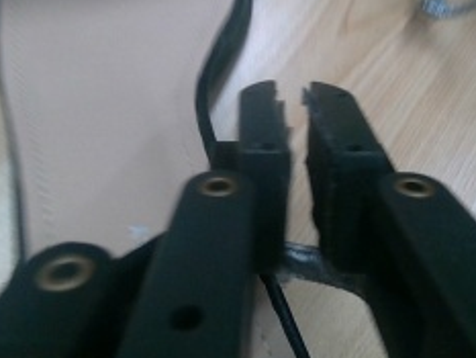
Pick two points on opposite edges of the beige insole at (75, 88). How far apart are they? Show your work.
Actual size ≈ 5.3 cm
Edge pixels: (3, 88), (195, 88)
Size in the image = 195 − 3 = 192 px
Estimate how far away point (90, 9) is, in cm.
14.0
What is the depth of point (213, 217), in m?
0.068
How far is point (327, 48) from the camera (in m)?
0.171
